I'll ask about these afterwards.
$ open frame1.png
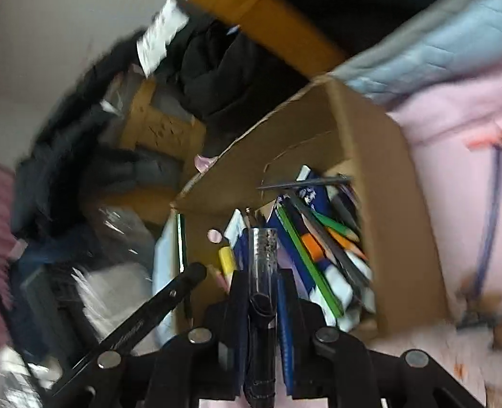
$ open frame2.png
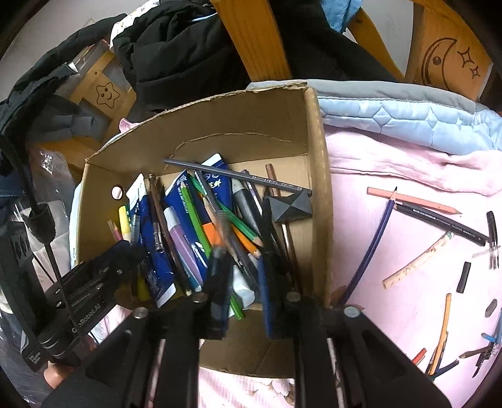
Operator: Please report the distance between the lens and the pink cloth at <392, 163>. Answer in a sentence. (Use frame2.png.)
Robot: Measured from the camera, the pink cloth at <392, 163> is 15.2cm away.
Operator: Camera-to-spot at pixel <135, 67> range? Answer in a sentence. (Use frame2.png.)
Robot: The range from the camera to the spot at pixel <135, 67> is 14.7cm.
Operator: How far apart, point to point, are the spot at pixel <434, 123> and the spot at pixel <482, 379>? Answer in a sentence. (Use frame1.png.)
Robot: The actual distance between the spot at pixel <434, 123> and the spot at pixel <482, 379> is close to 22.0cm.
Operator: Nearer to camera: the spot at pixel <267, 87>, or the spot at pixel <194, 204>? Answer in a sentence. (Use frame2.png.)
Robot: Weighing the spot at pixel <267, 87> against the spot at pixel <194, 204> for camera distance, the nearer is the spot at pixel <267, 87>.
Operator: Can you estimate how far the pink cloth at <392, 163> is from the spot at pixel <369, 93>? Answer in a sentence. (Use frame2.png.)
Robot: From the spot at pixel <369, 93> to the pink cloth at <392, 163> it is 7.6cm.
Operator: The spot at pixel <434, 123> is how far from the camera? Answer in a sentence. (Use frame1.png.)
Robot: The image puts the spot at pixel <434, 123> at a depth of 21.7cm.
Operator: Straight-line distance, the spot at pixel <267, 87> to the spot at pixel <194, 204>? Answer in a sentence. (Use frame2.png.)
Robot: The spot at pixel <267, 87> and the spot at pixel <194, 204> are 13.0cm apart.
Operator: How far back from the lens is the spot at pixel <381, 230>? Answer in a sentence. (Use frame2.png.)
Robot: The spot at pixel <381, 230> appears at a camera distance of 16.1cm.
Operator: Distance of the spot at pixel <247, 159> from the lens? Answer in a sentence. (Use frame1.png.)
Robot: In camera coordinates, the spot at pixel <247, 159> has a depth of 30.5cm.
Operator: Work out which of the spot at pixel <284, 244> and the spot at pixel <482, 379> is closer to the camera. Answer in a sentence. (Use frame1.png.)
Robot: Between the spot at pixel <284, 244> and the spot at pixel <482, 379>, the lens is nearest to the spot at pixel <482, 379>.
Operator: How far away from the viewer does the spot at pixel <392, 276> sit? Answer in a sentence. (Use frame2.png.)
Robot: From the lens, the spot at pixel <392, 276> is about 15.2cm away.
